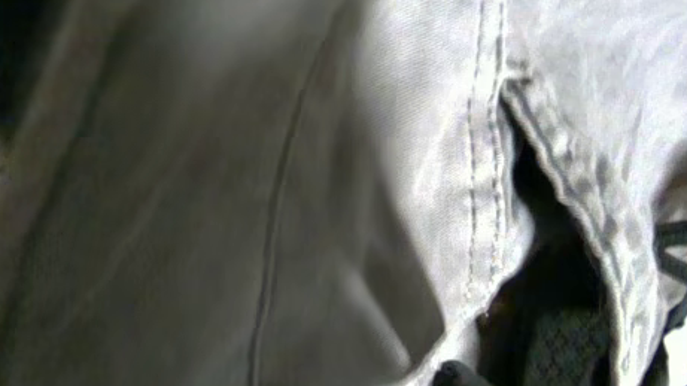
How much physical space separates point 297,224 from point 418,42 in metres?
0.06

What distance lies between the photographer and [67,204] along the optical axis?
7.4 cm

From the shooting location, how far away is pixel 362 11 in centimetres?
11.1

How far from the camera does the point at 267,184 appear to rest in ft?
0.34

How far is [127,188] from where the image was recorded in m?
0.08

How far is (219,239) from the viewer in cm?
9.7

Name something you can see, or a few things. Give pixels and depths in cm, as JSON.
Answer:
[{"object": "grey cloth", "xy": [197, 213], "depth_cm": 9.2}]

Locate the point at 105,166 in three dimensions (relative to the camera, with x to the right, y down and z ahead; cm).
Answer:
(-4.0, -0.4, 7.7)

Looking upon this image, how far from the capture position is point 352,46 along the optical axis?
112mm

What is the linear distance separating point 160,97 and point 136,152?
1.0 cm

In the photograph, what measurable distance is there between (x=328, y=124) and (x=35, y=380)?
7.7 centimetres

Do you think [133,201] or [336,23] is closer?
[133,201]

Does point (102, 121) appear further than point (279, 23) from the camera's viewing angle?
No

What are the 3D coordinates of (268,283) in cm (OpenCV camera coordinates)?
(-1.7, 2.1, 10.7)

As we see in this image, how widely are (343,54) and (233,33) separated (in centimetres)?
2.9

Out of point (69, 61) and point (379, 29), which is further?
point (379, 29)

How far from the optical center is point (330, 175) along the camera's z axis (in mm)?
116

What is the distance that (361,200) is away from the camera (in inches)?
4.79
